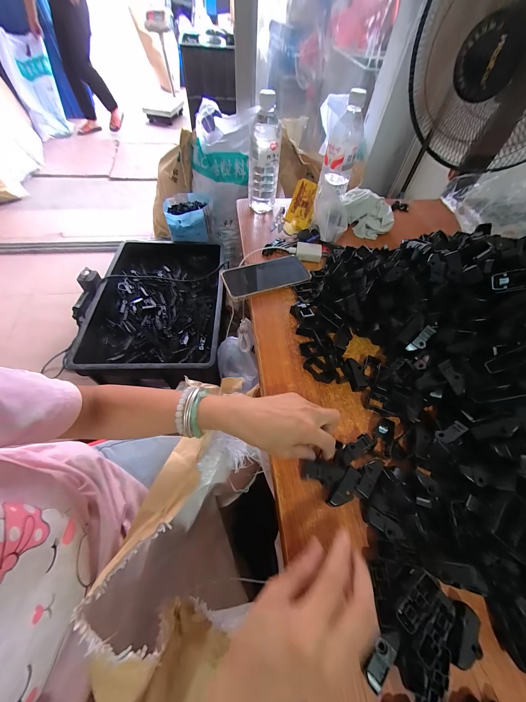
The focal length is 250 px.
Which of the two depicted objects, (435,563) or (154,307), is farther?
(154,307)

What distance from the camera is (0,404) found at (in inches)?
8.14

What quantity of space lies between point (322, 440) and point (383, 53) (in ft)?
5.501

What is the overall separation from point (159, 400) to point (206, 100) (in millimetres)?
1292

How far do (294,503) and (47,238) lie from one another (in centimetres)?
190.0

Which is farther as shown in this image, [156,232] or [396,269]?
[156,232]

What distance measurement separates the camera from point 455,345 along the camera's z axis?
0.339 metres

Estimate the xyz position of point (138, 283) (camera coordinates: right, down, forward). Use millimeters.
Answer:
(-465, -250, 913)

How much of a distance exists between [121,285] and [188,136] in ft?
2.192

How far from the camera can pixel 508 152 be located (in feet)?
1.938

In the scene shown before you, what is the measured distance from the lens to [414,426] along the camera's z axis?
328mm

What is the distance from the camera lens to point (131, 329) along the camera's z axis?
80.7 cm

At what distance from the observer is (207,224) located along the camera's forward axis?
1.004m

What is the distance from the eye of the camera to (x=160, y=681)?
0.845 feet

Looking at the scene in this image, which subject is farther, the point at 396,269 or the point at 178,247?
the point at 178,247

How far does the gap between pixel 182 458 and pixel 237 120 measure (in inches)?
46.86

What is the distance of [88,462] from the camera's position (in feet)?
1.144

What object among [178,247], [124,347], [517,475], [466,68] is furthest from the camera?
[178,247]

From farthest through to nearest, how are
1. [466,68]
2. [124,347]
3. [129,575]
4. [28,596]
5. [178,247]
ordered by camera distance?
[178,247] > [124,347] > [466,68] > [129,575] > [28,596]

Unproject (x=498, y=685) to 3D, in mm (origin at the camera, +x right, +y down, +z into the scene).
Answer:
(209, 297, 218)

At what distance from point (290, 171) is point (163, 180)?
2.010ft

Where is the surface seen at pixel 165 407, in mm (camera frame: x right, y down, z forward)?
(-113, 65, 285)

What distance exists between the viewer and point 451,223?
1.990 ft
